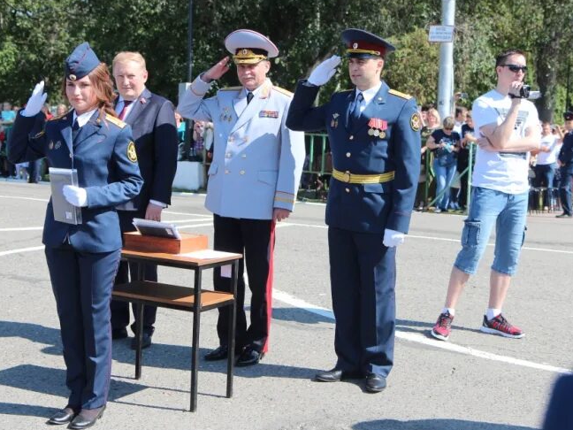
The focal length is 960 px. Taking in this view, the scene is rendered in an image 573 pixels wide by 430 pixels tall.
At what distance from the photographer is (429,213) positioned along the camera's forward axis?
1689 cm

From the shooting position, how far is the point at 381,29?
1044 inches

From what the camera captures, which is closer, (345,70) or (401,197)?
(401,197)

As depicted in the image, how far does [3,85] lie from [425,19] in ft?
70.0

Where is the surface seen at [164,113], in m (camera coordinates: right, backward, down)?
(-0.84, -6.53, -0.69)

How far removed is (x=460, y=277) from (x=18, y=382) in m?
3.22

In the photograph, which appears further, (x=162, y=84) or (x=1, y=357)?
(x=162, y=84)

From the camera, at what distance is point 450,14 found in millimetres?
19135

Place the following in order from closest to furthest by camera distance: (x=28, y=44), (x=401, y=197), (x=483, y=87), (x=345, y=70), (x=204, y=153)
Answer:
(x=401, y=197)
(x=204, y=153)
(x=345, y=70)
(x=483, y=87)
(x=28, y=44)

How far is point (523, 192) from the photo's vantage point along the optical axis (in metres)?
7.00

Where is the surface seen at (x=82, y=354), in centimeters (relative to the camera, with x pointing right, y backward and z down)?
(-109, -511, 74)

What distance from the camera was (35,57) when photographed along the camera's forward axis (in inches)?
1584

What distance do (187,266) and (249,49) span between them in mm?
1532

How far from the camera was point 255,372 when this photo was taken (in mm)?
6037

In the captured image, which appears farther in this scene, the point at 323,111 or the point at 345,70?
the point at 345,70

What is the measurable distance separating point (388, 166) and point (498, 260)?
1.82 meters

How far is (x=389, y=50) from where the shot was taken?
227 inches

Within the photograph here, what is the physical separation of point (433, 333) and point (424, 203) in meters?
11.0

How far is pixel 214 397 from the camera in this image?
18.0 ft

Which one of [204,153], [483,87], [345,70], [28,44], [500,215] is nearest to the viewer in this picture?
[500,215]

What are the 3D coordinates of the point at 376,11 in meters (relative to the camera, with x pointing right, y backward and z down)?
(2.50, -26.63, -5.65)

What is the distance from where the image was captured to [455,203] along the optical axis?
17704 mm

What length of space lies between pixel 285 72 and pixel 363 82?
22176 mm
